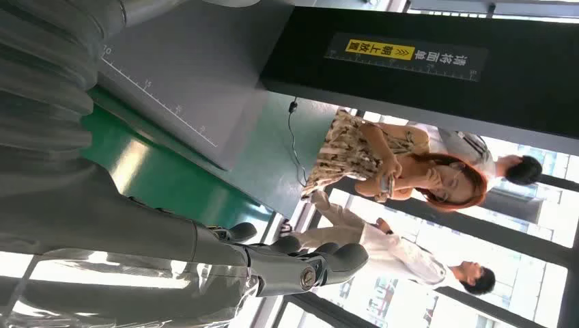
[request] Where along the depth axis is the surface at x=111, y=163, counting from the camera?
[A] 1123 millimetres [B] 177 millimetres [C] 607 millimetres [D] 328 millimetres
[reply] D
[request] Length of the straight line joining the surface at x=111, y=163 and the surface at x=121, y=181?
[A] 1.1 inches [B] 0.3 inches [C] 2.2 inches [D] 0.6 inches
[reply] A
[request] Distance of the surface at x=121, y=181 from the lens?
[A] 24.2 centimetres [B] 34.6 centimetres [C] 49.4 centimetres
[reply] B
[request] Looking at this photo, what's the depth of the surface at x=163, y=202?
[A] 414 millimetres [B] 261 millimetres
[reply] A
